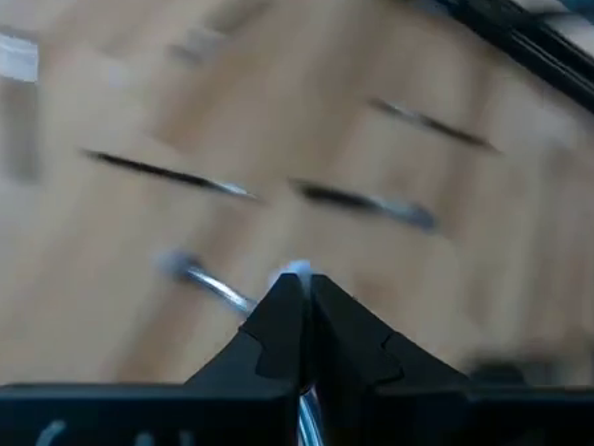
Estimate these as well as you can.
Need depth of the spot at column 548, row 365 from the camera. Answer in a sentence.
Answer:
Measured from the camera, the spot at column 548, row 365 is 41.3 cm away.
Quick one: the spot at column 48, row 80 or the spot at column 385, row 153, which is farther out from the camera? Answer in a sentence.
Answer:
In this photo, of the spot at column 385, row 153 and the spot at column 48, row 80, the more distant one is the spot at column 385, row 153.
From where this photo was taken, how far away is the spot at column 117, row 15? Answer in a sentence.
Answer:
The camera sees the spot at column 117, row 15 at a depth of 37.6 cm.
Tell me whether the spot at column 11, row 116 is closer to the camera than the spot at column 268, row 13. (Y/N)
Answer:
Y.
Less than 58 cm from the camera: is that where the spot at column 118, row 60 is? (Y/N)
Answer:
Y.
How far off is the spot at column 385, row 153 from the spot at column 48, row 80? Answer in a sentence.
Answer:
The real-world distance between the spot at column 48, row 80 and the spot at column 385, row 153 is approximately 30.8 cm.
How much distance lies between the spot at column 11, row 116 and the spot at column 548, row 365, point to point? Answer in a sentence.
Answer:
From the spot at column 11, row 116 to the spot at column 548, row 365 it is 51.0 cm.
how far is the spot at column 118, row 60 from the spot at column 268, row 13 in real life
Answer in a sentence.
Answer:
The vector from the spot at column 268, row 13 to the spot at column 118, row 60 has a length of 16.7 cm.
